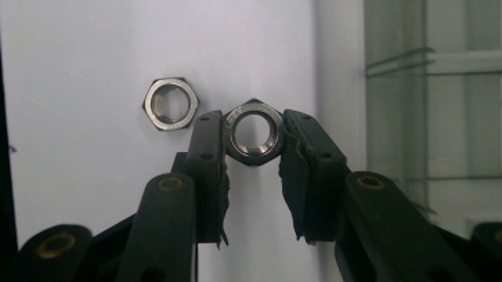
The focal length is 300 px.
How wide should I open the fingers to get around the nut at (163,85)? Report lengths in cm. 2.1
